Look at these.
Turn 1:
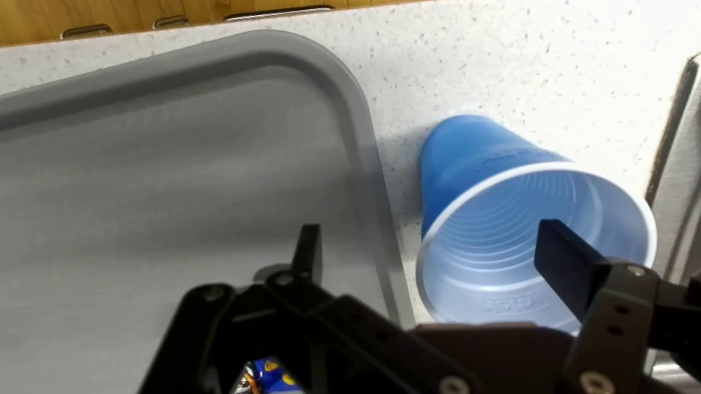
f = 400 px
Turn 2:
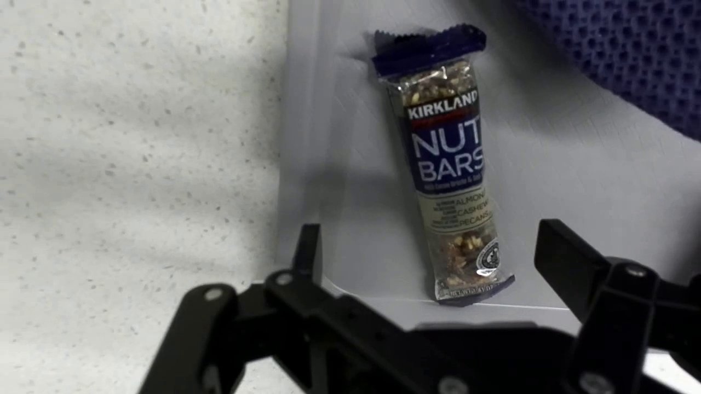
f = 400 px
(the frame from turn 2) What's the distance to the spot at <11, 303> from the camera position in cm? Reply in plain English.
It's 23 cm away.

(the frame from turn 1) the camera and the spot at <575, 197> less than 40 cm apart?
yes

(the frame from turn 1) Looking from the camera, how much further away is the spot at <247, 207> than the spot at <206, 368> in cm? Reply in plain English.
Looks like 20 cm.

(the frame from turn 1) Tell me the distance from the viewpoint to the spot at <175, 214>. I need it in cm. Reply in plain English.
Depth: 28 cm.

